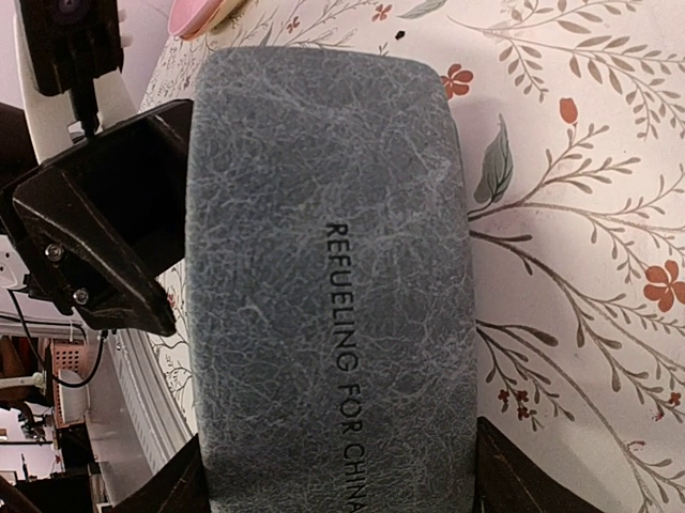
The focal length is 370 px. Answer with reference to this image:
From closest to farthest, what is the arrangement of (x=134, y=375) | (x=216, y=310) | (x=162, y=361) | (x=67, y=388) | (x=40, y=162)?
(x=216, y=310) → (x=40, y=162) → (x=162, y=361) → (x=134, y=375) → (x=67, y=388)

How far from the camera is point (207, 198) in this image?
0.235ft

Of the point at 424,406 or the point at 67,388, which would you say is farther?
the point at 67,388

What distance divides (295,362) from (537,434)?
80mm

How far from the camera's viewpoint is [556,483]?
0.056 metres

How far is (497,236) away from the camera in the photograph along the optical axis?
112 millimetres

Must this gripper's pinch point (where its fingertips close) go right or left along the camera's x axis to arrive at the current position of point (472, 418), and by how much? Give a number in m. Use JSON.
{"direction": "right", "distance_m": 0.029}

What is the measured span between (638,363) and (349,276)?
8.5 cm

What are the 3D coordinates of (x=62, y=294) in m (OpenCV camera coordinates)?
(-0.108, 0.015, 0.111)

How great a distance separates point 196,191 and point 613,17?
0.142 metres

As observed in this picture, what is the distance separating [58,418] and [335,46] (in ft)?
3.115

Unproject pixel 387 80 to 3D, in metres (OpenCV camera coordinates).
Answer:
(0.011, -0.043, 0.083)

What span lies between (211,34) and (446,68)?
0.313 meters

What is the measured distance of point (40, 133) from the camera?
111 millimetres

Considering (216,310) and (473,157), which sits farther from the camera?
(473,157)

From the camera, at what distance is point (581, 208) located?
9.3 cm

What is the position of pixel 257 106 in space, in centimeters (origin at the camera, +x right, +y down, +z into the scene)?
(-1.9, -3.3, 7.6)

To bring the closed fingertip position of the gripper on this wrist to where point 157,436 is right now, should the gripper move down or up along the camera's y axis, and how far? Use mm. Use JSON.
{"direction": "down", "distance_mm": 126}

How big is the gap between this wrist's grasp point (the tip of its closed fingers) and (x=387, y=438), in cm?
2.5

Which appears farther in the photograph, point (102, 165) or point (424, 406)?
point (102, 165)

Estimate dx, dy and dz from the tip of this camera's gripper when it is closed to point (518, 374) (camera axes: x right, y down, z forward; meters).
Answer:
(0.053, -0.015, 0.007)

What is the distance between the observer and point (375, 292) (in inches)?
3.00

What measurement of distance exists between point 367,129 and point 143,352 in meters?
0.357

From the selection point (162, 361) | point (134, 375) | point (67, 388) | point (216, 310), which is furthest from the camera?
point (67, 388)

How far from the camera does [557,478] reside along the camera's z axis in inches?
3.34

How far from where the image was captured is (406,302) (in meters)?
0.077

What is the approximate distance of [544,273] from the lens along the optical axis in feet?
0.327
